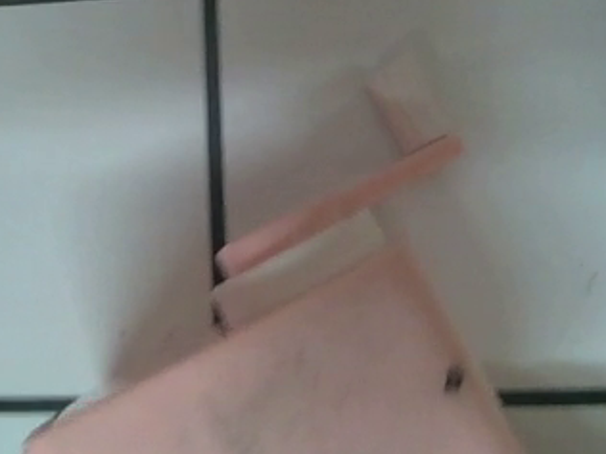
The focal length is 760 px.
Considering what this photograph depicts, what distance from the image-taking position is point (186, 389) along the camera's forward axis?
125 millimetres

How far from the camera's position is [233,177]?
0.587 feet

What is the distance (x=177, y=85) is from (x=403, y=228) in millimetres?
63

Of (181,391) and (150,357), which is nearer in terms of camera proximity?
(181,391)

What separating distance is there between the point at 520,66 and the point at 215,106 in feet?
0.235

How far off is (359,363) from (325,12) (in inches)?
3.57

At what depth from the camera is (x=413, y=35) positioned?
17.8 centimetres

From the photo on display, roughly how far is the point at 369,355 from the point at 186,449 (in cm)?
3.3

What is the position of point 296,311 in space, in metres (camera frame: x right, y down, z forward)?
(-0.001, 0.014, 0.125)

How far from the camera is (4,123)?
0.180 m

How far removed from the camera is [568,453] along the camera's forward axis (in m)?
0.178

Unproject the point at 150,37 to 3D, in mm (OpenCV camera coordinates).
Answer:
(-37, -46, 179)

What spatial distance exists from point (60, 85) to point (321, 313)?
9.6 cm

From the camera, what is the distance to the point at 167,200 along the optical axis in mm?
179

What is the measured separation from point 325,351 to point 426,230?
0.062 metres

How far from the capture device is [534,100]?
0.582 ft

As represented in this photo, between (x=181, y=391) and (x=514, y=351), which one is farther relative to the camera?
(x=514, y=351)

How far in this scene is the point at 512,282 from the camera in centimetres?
17.8

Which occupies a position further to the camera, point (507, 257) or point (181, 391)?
point (507, 257)

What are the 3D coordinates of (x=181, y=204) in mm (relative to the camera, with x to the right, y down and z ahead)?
(-29, -6, 179)

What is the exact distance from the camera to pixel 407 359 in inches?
4.90
